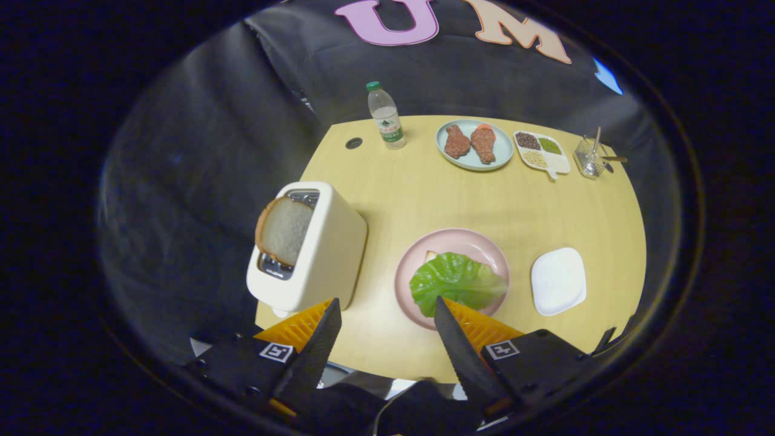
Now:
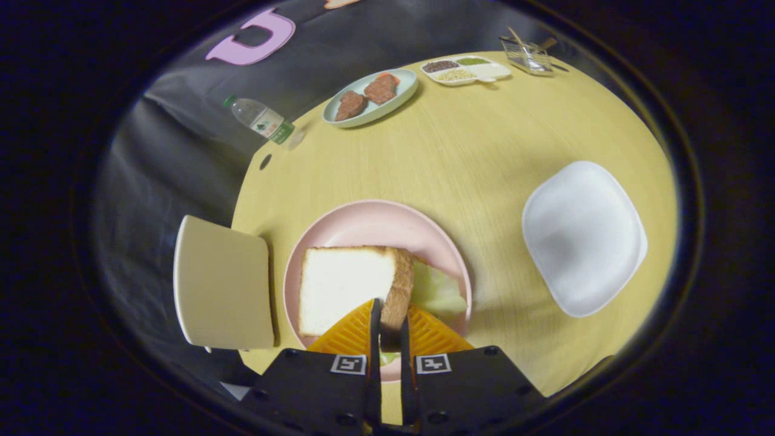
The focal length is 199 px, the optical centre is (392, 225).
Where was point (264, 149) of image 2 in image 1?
[350, 129]
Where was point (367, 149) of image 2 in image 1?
[466, 190]
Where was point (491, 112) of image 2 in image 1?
[543, 200]
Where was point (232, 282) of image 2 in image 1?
[348, 251]
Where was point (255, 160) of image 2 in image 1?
[335, 133]
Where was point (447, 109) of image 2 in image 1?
[521, 186]
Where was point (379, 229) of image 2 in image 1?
[468, 248]
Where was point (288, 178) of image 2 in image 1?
[390, 177]
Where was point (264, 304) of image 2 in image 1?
[355, 272]
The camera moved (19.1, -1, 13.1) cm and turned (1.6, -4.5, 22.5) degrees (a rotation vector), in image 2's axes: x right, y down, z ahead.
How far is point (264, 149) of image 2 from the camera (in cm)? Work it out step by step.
In image 1: (350, 129)
Lens distortion: too large to triangulate
Depth ≈ 51.4 cm
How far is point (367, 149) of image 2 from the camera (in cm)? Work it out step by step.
In image 1: (466, 190)
Lens distortion: too large to triangulate
Depth ≈ 27.8 cm
